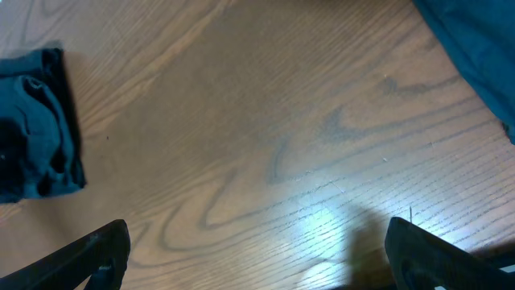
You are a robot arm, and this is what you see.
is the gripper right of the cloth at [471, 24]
no

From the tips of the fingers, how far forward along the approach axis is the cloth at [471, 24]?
The fingertips would draw even with the cloth at [471, 24] after a forward move of 7.3 in.

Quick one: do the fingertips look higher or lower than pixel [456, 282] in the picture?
The fingertips are higher in the picture.

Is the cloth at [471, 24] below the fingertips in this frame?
No.

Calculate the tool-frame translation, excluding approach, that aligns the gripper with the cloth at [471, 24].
The in-plane displacement from the gripper axis to the cloth at [471, 24] amounts to 7.6 in right and 2.8 in up.

